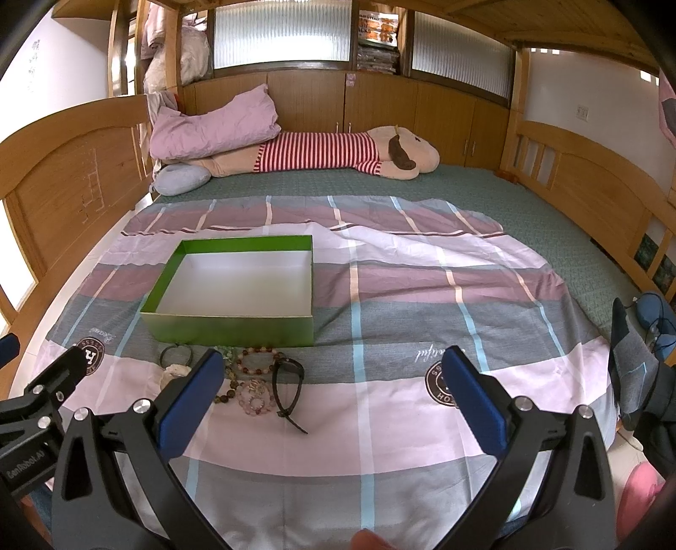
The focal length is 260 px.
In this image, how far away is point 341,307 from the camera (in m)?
0.449

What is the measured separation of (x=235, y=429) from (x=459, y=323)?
1.300 feet

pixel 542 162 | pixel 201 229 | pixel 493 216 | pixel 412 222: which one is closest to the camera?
pixel 201 229

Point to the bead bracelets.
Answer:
[256, 360]

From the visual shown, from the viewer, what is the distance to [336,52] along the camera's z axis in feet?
3.209

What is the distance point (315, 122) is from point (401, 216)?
0.785 metres

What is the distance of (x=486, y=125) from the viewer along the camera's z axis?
1.199 meters

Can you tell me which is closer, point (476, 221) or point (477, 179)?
point (476, 221)

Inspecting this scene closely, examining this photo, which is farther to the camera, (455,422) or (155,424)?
(455,422)

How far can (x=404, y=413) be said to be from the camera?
300 mm

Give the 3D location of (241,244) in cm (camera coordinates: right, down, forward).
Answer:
(-18.1, -6.1, 49.0)

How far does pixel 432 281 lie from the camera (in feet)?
1.661

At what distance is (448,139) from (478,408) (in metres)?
1.577

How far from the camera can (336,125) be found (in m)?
1.171

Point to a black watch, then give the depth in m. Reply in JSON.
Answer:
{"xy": [288, 383], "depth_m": 0.334}

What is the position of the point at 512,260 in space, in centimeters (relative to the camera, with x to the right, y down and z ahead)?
(47.8, -4.1, 57.6)

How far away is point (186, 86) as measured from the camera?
902mm

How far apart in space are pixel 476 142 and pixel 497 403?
1690 mm

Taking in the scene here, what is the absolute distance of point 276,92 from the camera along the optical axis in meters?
1.025
